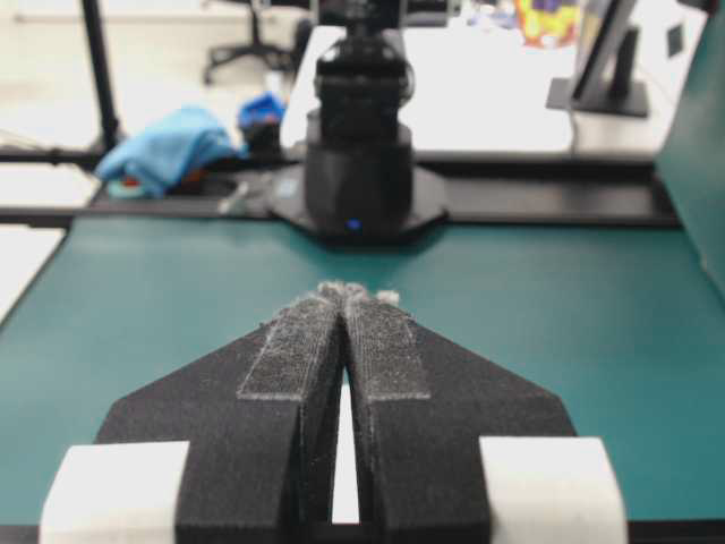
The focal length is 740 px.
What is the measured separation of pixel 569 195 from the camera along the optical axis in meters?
0.901

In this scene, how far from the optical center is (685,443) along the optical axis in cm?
53.8

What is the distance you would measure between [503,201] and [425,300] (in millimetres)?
245

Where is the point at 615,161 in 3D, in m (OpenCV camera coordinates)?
(0.341, -0.160, 0.974)

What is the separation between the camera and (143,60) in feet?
12.872

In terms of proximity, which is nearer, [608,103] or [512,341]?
[512,341]

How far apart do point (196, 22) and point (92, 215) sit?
4.104m

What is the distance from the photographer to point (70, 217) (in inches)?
32.71

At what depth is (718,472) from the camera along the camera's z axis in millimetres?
515

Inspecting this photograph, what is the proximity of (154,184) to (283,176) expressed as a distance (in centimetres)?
15.3

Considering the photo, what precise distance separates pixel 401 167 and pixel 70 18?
14.312 ft

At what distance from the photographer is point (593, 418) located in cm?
56.0

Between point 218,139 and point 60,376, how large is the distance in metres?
0.425

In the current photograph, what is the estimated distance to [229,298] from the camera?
695 mm

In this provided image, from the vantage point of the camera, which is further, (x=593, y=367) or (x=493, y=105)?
(x=493, y=105)

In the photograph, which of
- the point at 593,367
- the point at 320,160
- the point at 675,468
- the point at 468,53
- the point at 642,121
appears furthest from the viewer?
the point at 468,53

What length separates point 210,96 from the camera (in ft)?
11.242

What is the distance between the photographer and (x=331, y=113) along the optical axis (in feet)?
2.433

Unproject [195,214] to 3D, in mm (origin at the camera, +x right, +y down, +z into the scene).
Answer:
(-184, -77, 835)

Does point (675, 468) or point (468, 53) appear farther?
point (468, 53)

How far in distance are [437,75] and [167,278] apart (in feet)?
2.591

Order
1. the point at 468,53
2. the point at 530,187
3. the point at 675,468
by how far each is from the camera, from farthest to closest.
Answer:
the point at 468,53 → the point at 530,187 → the point at 675,468

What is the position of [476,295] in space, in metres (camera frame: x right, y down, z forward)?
(0.114, 0.012, 0.709)
